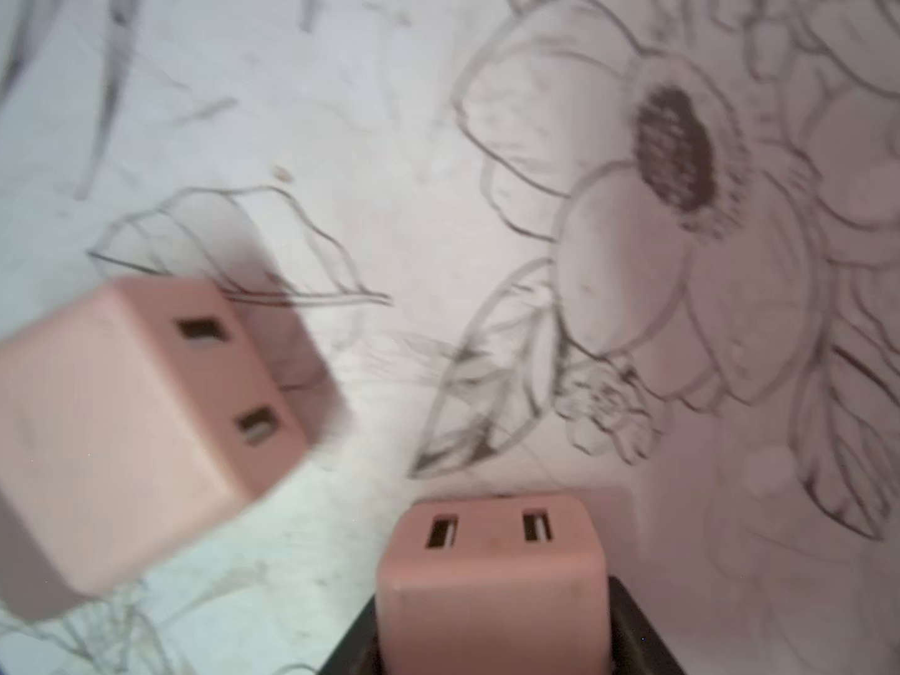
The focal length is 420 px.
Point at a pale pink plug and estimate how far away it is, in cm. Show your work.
Pixel: (492, 611)
Edge pixels: (378, 631), (609, 618)
Span in the image = sqrt((609 - 378)^2 + (631 - 618)^2) = 231 px
Physical span ≈ 3.9 cm
Distance from the camera = focal length * physical span / span in the image = 420 * 3.9 / 231 = 7.1 cm
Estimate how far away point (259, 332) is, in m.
0.087
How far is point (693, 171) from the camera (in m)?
0.084
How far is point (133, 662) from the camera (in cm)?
9.9
